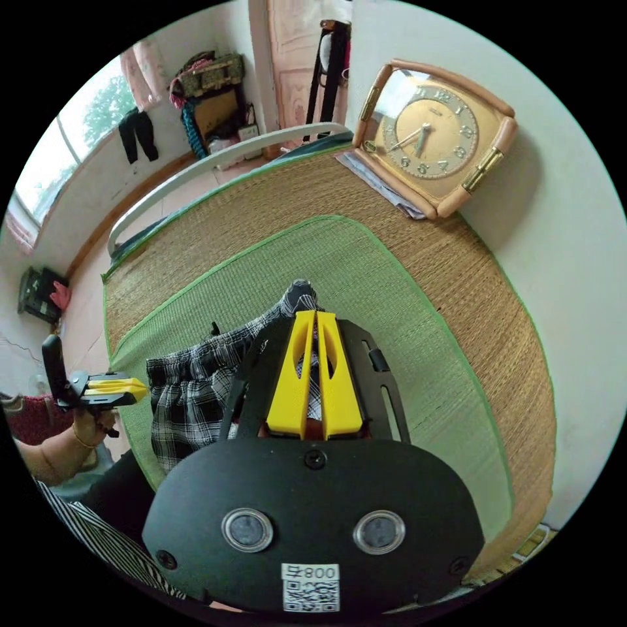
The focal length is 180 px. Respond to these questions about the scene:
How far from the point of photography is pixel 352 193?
1.117 ft

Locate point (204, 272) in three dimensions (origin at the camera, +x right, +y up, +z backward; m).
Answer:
(-0.206, 0.086, -0.294)

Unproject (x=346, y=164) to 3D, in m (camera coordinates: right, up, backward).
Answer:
(0.077, 0.391, -0.364)

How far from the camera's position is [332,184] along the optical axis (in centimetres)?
34.9

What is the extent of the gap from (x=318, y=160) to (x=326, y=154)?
43 millimetres

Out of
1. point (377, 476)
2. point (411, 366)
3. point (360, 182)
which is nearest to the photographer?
point (377, 476)

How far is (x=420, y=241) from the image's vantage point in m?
0.306

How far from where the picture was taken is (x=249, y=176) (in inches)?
14.36

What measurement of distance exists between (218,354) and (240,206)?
312 mm

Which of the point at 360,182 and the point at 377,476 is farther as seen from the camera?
the point at 360,182

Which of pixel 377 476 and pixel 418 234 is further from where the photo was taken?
pixel 418 234

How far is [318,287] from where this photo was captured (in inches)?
11.13

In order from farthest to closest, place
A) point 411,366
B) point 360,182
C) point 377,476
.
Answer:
1. point 360,182
2. point 411,366
3. point 377,476

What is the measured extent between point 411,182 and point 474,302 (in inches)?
11.23

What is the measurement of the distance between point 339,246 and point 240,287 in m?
0.181

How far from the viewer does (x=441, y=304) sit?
0.274 metres

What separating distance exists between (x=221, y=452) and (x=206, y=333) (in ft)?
0.871

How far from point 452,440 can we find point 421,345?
177mm

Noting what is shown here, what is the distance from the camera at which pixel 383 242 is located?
305mm

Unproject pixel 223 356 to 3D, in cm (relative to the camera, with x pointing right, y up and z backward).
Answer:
(-13.0, -5.1, -23.3)

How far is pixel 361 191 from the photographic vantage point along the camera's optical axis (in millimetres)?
344

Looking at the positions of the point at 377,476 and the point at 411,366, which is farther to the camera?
the point at 411,366

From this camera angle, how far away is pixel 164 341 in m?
0.259
